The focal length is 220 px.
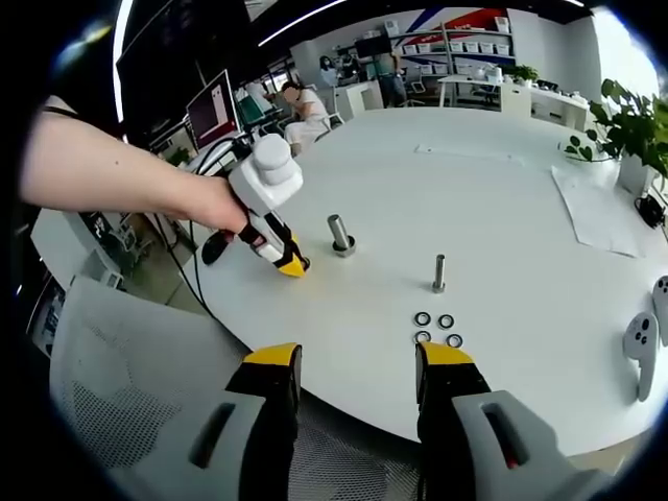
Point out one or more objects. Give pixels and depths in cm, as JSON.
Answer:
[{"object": "thin stud", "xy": [439, 272], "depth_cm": 23.3}, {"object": "loose washers", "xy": [446, 320], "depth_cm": 22.8}]

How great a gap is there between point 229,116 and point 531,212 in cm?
86.5

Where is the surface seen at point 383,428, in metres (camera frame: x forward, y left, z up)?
(0.164, -0.033, -0.179)

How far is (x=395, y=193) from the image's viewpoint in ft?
1.390

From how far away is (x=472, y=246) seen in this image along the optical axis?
28.7 cm

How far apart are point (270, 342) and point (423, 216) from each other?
308 mm

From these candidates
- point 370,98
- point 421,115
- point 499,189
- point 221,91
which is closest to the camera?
point 499,189

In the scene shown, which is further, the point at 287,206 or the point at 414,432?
the point at 287,206

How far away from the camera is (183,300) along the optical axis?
1614mm

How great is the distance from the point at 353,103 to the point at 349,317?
3.843 m

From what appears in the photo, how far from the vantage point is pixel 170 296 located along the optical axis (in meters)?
1.723

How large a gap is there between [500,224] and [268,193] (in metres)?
0.339

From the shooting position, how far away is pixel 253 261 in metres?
0.400

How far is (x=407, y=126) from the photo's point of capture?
0.715 m

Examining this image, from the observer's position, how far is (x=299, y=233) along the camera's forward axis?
16.46 inches

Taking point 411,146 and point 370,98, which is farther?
point 370,98

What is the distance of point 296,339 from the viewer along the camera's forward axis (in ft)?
0.862

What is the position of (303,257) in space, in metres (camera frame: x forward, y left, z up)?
(0.357, 0.078, -0.014)
